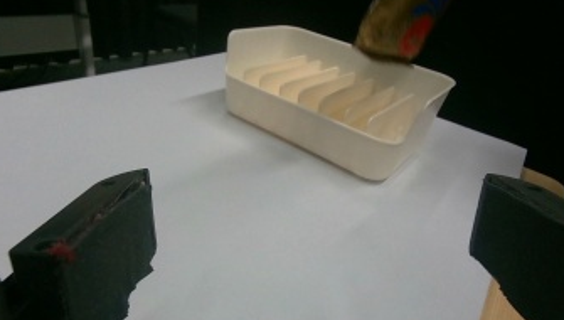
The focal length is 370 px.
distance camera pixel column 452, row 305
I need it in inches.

It's about 9.7 inches away.

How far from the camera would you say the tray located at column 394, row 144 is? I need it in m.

It's roughly 0.335 metres from the lens.

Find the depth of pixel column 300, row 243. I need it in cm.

It's about 27.3 centimetres away.

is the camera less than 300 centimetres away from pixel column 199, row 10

Yes.

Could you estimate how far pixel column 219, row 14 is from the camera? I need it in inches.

It's roughly 58.1 inches from the lens.

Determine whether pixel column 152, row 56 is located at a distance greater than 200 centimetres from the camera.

Yes.

